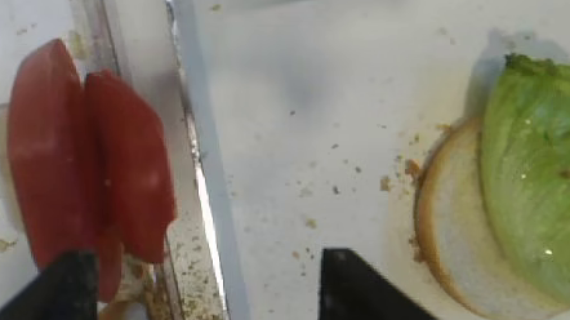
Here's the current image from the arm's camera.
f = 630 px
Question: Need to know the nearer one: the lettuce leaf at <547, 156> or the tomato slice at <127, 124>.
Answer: the tomato slice

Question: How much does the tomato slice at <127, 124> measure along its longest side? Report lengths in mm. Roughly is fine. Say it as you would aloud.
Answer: fifty-six millimetres

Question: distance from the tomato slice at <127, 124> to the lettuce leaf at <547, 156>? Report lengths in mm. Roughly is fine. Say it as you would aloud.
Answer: one hundred fifty-two millimetres

